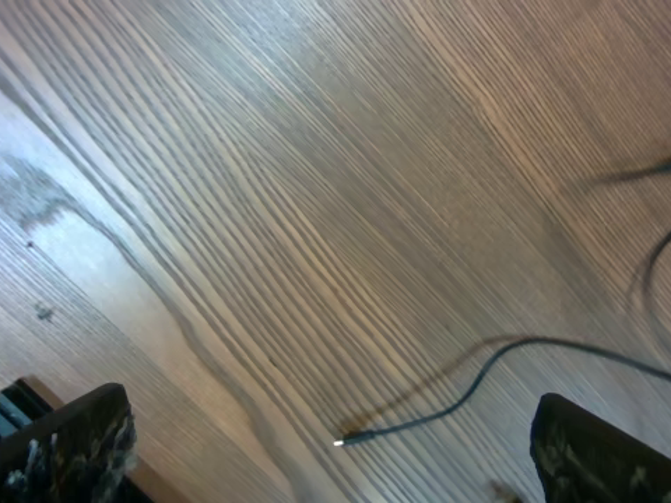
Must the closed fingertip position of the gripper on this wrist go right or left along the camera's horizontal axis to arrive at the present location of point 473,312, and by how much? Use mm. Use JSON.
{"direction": "right", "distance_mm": 93}

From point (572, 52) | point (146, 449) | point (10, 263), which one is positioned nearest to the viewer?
point (572, 52)

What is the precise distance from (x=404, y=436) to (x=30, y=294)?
0.280 metres

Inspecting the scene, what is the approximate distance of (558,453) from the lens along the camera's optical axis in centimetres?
8.5

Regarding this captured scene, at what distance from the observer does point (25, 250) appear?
0.997 ft

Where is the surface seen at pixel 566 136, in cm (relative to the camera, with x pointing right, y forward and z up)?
(14.4, 28.1, 7.2)

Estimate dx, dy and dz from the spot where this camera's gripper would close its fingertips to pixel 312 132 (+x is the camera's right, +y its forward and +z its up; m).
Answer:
(-0.014, 0.188, 0.109)

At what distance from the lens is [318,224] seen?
29.5 centimetres

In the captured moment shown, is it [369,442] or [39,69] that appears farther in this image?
[369,442]

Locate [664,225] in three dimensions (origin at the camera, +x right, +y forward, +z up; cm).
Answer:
(21.3, 29.0, 1.7)

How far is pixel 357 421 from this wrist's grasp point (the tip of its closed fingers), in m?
0.244

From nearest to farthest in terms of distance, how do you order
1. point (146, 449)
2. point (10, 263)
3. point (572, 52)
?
1. point (572, 52)
2. point (10, 263)
3. point (146, 449)

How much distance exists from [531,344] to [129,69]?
0.316 metres

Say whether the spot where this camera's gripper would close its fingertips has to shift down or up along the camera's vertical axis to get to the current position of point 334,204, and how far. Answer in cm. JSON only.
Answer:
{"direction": "up", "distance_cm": 6.4}

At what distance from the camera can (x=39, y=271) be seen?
0.307 metres

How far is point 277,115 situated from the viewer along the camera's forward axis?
0.282m

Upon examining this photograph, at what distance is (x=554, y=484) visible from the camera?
8.7cm

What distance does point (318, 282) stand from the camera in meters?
0.303

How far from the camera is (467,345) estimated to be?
30.9 centimetres

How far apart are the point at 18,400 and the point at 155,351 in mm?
104

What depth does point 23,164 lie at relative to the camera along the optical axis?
292 mm

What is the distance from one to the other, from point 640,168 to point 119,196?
1.097 feet

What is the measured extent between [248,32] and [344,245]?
0.468 ft

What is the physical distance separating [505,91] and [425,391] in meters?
0.205

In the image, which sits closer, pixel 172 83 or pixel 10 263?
pixel 172 83

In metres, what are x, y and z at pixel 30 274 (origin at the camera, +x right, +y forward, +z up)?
(-0.208, 0.307, -0.016)

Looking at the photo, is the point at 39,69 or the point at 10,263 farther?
the point at 10,263
